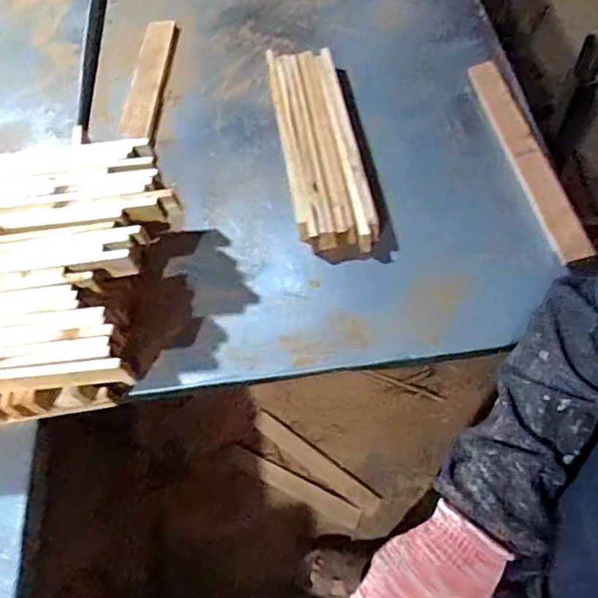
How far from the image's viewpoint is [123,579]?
132.0cm

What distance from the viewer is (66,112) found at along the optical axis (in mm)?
1253

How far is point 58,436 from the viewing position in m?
1.365

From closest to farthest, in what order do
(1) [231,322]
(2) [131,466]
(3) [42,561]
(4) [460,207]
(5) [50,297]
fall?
1. (5) [50,297]
2. (1) [231,322]
3. (4) [460,207]
4. (3) [42,561]
5. (2) [131,466]

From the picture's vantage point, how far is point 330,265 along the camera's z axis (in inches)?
39.18

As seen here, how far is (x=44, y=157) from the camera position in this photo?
1038 mm

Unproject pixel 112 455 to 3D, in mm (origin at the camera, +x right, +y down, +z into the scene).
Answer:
(-461, 387, 1403)

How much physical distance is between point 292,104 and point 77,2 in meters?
0.768

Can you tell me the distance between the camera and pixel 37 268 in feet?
2.792

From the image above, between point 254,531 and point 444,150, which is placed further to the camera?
point 254,531

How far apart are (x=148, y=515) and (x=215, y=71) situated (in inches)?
42.49

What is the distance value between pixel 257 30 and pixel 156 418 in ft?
3.259

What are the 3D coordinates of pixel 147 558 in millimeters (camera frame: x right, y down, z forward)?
(-362, 618, 1355)

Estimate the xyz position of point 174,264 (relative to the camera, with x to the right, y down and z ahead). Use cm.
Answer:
(-22.6, -6.3, 103.0)

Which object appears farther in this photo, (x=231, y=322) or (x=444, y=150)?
(x=444, y=150)

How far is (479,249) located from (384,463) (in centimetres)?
70.3

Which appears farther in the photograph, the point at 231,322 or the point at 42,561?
the point at 42,561

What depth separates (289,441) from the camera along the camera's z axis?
1490 millimetres

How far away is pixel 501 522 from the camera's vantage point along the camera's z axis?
43.4 cm

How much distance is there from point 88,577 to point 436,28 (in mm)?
1451

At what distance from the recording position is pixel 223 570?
1.377m

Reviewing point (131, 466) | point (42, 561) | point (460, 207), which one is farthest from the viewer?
point (131, 466)

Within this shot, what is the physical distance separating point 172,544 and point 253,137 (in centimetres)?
97.8
